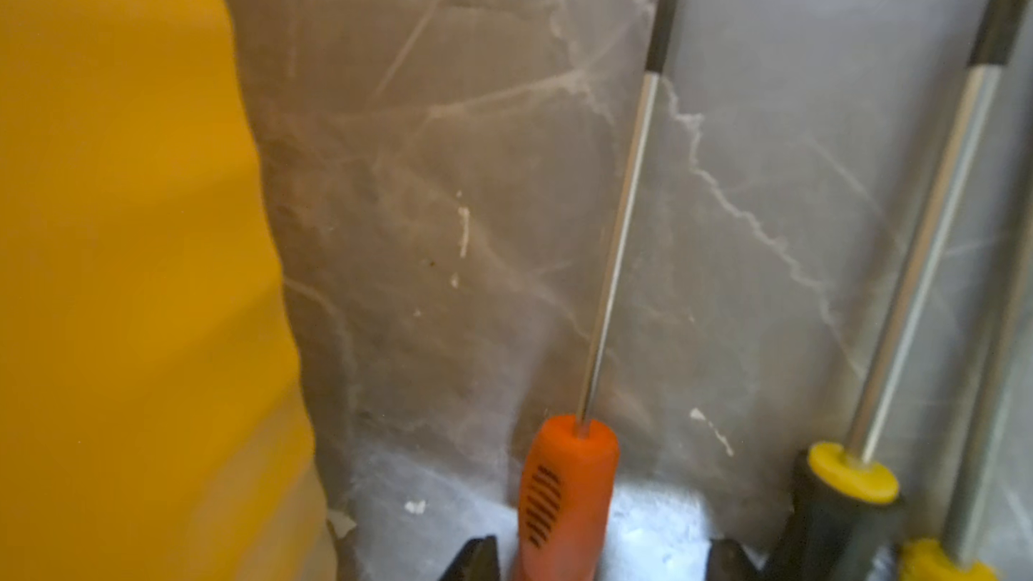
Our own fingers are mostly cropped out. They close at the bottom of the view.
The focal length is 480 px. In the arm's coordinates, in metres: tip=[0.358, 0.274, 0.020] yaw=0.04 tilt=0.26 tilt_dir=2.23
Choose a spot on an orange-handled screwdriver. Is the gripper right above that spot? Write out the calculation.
Orange-handled screwdriver: at (564, 512)
Where the gripper would land: (585, 564)
Offset right in the image ≈ -0.003 m
Offset up in the image ≈ 0.013 m
Image right, in the arm's axes = (cos(yaw), sin(yaw)) = (cos(0.04), sin(0.04)) = (0.999, 0.040)
Image up, in the arm's axes = (-sin(yaw), cos(yaw)) = (-0.040, 0.999)
Move = offset right * image right + offset up * image up = -0.003 * (0.999, 0.040) + 0.013 * (-0.040, 0.999) = (-0.004, 0.013) m
Goal = tip + move = (0.358, 0.274) + (-0.004, 0.013) = (0.354, 0.287) m
Length of the move = sqrt((-0.004)^2 + 0.013^2) = 0.014 m
Lined up (within 0.02 m)? 0.014 < 0.02, so yes
